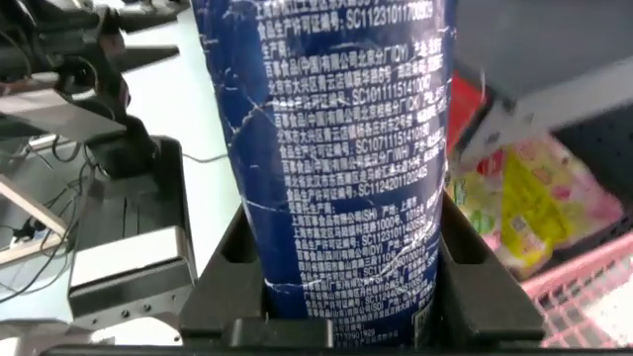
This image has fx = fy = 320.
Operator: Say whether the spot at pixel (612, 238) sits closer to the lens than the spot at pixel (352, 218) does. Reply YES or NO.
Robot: NO
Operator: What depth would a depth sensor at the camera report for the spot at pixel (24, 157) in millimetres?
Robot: 1663 mm
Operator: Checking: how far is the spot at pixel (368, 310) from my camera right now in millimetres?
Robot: 71 mm
